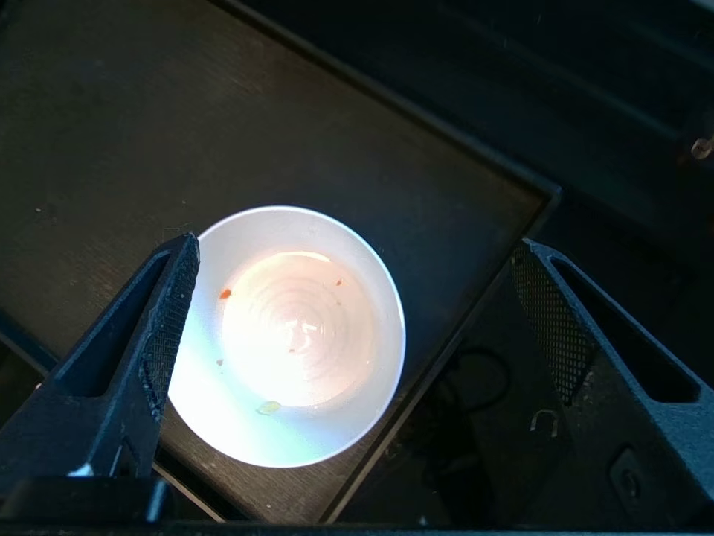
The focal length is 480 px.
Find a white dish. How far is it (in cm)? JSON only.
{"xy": [287, 371], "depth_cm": 26.4}
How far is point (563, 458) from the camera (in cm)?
24.0
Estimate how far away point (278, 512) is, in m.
0.27
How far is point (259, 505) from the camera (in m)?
0.27
